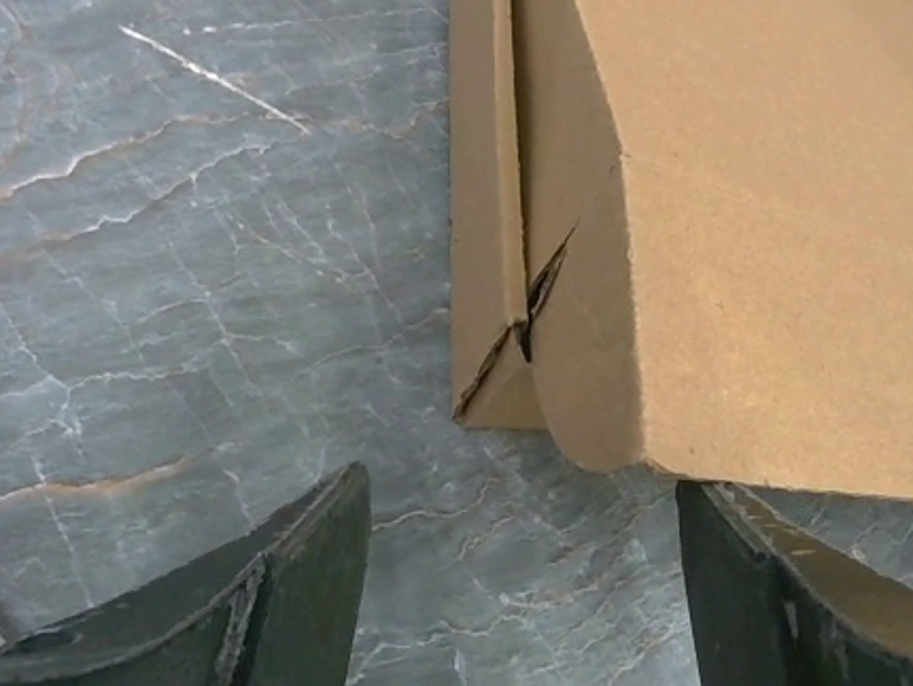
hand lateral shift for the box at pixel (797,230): Right 5.9 cm.
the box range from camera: 17.9 cm.
